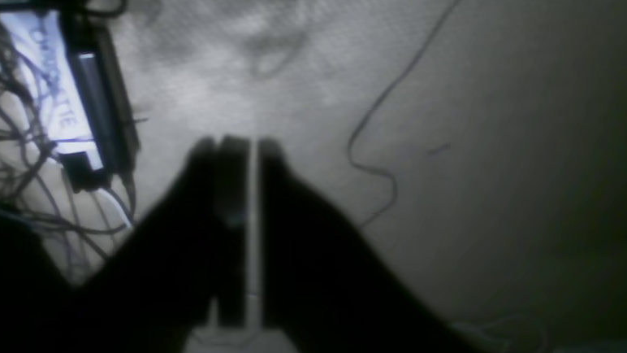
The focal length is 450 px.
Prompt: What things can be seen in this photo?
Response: A blurry dark gripper, a dark object with a white lettered side, tangled thin strands and a grey surface are in view.

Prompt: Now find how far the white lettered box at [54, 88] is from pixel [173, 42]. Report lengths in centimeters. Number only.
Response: 16.7

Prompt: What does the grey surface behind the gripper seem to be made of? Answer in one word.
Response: Fabric

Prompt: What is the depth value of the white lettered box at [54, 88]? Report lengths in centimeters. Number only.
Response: 53.4

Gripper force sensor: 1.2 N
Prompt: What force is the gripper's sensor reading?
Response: The gripper's force sensor reads 1.2 N.

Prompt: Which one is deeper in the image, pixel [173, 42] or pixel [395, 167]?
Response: pixel [395, 167]

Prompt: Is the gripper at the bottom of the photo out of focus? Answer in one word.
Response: Yes

